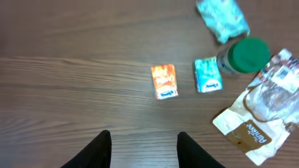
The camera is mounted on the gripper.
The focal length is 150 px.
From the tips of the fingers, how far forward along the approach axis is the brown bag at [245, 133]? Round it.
Something like 0.18 m.
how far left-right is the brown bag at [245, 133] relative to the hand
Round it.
I'd say 0.21 m right.
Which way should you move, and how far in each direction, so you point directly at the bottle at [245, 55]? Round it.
Needs 0.18 m right and 0.00 m up to point at the bottle at [245, 55].
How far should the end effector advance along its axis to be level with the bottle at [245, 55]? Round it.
Looks like 0.20 m.
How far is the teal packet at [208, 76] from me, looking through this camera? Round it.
The camera is 0.33 m from the teal packet at [208, 76].
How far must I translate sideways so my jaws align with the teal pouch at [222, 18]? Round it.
0.16 m right, more or less.
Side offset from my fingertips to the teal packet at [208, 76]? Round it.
0.13 m right.
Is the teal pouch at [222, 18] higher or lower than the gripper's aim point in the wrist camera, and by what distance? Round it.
Moving 0.06 m up aligns it.
